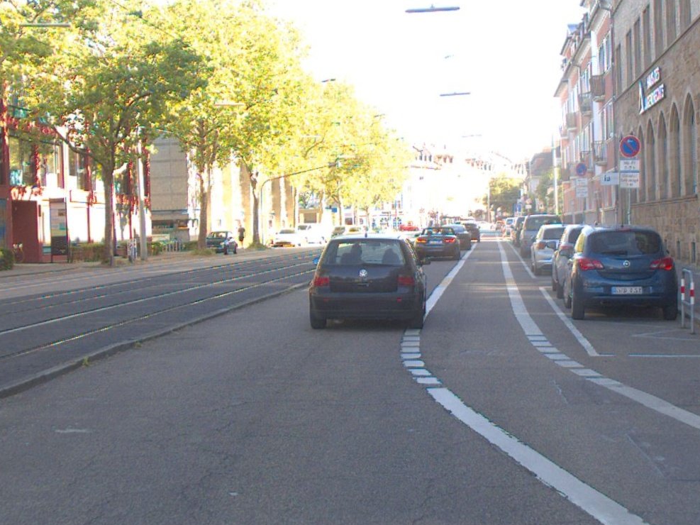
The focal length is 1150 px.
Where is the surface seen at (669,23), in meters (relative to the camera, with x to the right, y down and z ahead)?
(10.30, -7.34, 36.34)

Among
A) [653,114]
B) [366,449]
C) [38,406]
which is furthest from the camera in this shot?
[653,114]

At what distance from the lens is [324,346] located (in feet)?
47.0

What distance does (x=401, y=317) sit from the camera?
16229 mm

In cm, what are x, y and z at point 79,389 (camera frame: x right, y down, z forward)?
(-257, 114, 1104)

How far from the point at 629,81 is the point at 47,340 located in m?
36.6

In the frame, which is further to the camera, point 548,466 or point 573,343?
point 573,343

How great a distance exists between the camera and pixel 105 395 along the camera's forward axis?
10505 millimetres

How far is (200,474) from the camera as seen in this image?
718 centimetres

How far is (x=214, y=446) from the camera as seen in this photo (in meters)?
8.07

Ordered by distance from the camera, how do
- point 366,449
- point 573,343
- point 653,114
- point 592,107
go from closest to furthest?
point 366,449
point 573,343
point 653,114
point 592,107

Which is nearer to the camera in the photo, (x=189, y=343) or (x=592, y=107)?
(x=189, y=343)

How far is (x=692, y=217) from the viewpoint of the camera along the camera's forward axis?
33.1 metres

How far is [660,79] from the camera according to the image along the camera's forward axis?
38.1m

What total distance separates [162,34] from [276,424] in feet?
155

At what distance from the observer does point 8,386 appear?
1052 centimetres

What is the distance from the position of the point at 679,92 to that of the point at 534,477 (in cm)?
2976

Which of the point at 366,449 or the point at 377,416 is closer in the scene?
the point at 366,449

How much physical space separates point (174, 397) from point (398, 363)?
3.14m

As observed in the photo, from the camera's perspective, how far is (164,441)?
8159 millimetres

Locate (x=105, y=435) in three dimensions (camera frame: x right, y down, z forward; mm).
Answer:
(-1774, 1194, 8431)

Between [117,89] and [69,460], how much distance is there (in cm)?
4343

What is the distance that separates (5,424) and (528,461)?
13.5 feet
